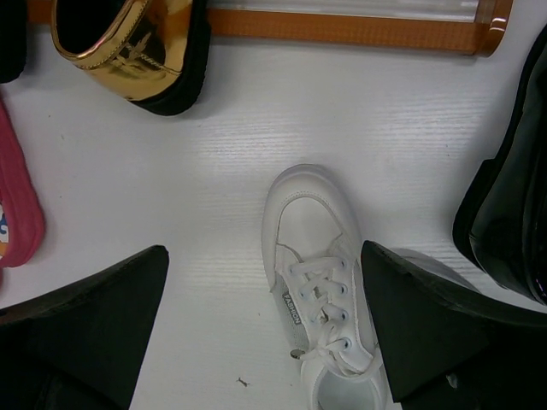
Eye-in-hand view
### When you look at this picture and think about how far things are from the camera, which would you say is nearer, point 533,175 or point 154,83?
The nearer one is point 533,175.

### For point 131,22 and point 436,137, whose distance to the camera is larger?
The more distant is point 436,137.

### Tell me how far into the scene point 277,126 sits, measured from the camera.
12.2in, roughly.

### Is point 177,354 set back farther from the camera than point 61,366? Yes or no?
Yes.

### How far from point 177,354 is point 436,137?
Straight line: 13.4in.

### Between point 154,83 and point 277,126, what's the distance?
Approximately 4.4in.

